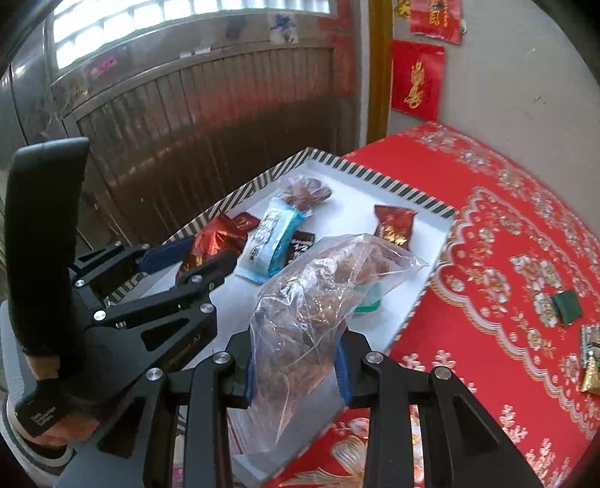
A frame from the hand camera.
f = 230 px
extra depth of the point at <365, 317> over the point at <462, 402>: 14 centimetres
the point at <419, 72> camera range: 46 centimetres
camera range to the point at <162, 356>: 7 centimetres
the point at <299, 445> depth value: 13 centimetres
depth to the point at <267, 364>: 9 centimetres
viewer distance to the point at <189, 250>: 17 centimetres
